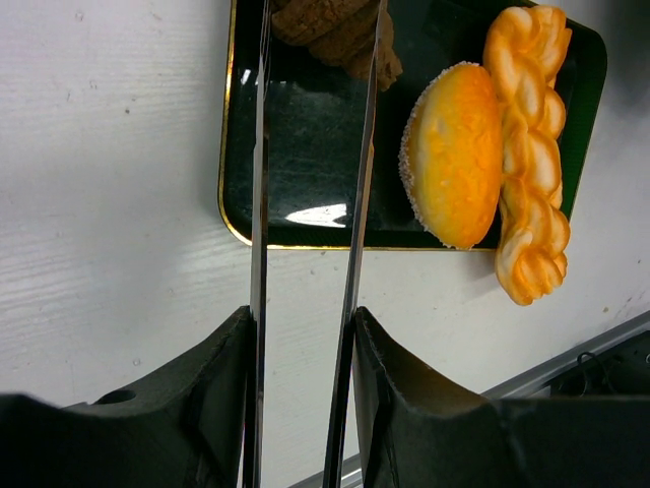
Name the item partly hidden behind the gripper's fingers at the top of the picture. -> A brown, croissant-like pastry
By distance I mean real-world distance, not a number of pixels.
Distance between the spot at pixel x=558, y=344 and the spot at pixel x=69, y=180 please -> The distance is about 48.1 centimetres.
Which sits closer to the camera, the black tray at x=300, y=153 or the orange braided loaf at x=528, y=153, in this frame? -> Closer: the black tray
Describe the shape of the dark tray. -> The tray is rectangular with rounded corners.
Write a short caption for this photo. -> Gripper above a tray of breads
